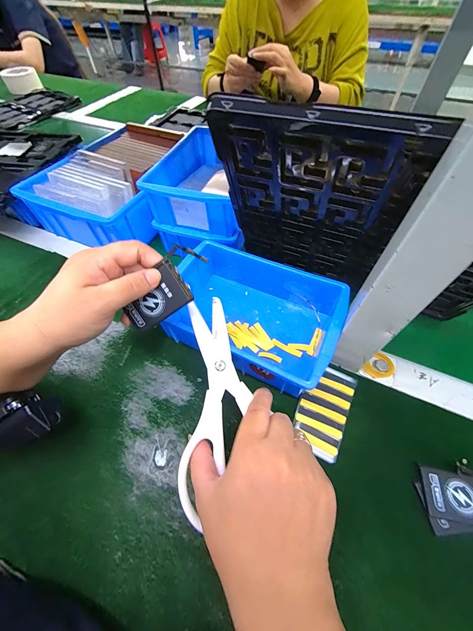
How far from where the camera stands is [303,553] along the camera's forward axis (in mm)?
141

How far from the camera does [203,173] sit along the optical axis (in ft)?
1.49

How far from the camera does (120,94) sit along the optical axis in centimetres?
94.1

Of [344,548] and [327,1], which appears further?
[327,1]

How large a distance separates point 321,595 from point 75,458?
9.35 inches

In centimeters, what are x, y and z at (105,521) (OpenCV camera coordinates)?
(-11.6, 18.3, 22.3)

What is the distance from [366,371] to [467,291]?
13.3cm

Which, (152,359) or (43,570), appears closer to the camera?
(43,570)

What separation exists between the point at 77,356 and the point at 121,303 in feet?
0.58

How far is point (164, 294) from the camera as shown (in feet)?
0.72

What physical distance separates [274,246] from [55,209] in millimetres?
321

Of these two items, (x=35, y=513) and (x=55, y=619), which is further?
(x=35, y=513)

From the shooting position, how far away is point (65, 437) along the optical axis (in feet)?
0.87

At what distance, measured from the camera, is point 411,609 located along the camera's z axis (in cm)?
19.2

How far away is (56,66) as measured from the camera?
1.43 meters

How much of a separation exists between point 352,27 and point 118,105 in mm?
768

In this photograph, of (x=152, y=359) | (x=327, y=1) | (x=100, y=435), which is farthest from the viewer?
(x=327, y=1)

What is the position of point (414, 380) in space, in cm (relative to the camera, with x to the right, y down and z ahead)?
(20.7, 7.5, 29.2)

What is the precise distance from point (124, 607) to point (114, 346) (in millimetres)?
239

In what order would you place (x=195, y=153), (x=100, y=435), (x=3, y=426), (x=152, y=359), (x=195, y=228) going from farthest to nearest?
1. (x=195, y=153)
2. (x=195, y=228)
3. (x=152, y=359)
4. (x=100, y=435)
5. (x=3, y=426)

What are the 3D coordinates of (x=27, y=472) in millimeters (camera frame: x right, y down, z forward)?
(-205, 154, 247)

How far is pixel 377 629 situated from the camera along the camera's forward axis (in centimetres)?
18.6

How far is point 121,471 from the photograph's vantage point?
245 millimetres
